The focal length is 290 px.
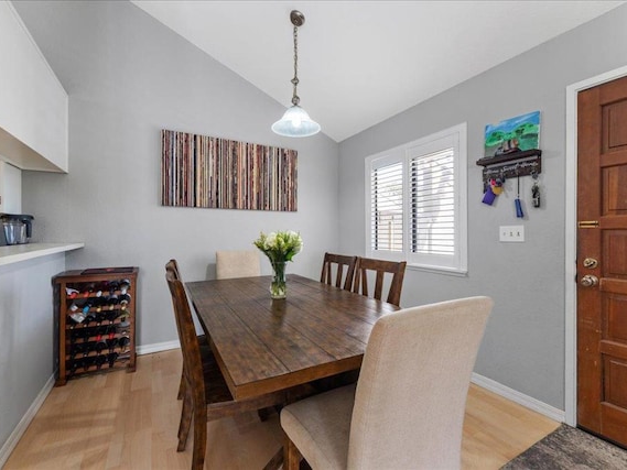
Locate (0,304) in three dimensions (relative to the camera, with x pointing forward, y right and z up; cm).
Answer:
(150, -166, -37)

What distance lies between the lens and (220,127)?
121 inches

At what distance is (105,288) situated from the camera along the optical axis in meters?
2.36

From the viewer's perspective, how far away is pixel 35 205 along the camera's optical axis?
2373mm

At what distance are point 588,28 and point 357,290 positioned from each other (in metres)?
2.09

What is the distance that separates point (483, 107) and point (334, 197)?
6.52 ft

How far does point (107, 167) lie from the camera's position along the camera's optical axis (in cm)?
260

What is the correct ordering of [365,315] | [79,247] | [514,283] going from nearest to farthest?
1. [365,315]
2. [514,283]
3. [79,247]

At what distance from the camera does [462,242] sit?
2.35 metres

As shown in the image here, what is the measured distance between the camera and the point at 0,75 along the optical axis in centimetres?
139

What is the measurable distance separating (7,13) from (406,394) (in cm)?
248

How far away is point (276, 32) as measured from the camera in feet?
8.21

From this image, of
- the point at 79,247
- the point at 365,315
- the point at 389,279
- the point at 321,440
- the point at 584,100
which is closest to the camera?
the point at 321,440

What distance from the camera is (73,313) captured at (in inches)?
87.7

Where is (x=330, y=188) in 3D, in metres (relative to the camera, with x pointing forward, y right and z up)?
(3.81, 0.22, 0.62)

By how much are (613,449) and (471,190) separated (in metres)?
1.71

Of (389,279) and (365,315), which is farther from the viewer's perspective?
(389,279)

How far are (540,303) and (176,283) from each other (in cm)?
218

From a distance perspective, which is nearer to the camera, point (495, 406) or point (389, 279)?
point (495, 406)

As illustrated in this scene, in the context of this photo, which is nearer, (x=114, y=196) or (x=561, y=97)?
(x=561, y=97)

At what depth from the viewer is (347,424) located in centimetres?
104

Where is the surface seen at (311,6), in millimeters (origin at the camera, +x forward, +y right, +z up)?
(2193, -17, 1755)

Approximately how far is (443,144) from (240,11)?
2065mm
